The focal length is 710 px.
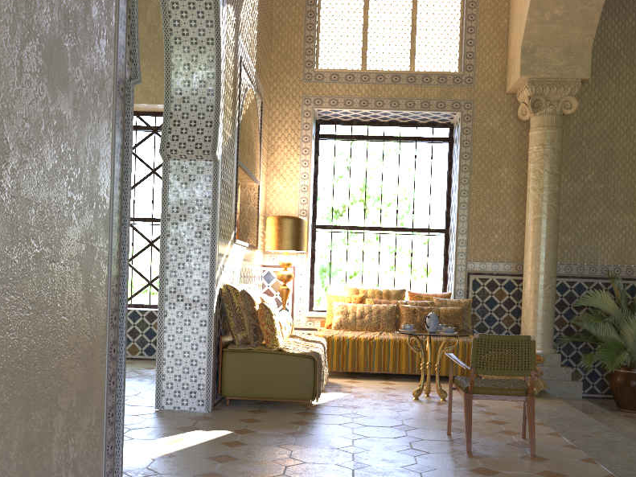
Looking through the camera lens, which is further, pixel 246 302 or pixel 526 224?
pixel 526 224

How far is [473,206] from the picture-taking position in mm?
13652

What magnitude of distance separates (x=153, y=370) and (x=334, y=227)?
15.6ft

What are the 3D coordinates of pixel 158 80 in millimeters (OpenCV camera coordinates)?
(-3082, -3033, 14085)

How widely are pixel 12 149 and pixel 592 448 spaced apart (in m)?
6.47

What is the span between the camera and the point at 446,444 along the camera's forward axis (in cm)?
738

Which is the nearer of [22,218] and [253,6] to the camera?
[22,218]

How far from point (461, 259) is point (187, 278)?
649 cm

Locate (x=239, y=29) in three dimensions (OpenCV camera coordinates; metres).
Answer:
(-1.11, -2.93, 10.30)

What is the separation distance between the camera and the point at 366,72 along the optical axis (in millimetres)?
13900

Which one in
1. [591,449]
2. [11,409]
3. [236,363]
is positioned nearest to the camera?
[11,409]

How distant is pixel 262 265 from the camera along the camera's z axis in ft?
44.6

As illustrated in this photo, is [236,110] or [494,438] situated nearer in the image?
[494,438]

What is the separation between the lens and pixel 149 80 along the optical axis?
46.2 feet

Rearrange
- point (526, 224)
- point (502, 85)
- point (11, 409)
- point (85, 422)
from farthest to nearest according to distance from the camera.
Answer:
point (502, 85), point (526, 224), point (85, 422), point (11, 409)

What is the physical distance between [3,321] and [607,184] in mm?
12331

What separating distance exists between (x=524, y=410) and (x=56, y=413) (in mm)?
5399

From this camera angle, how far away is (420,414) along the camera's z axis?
29.7 ft

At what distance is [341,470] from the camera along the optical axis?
243 inches

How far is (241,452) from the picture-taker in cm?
671

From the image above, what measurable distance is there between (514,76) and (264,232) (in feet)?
17.6

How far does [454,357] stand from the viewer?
25.5ft

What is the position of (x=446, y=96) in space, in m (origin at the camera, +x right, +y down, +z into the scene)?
(2.44, -2.69, 13.80)
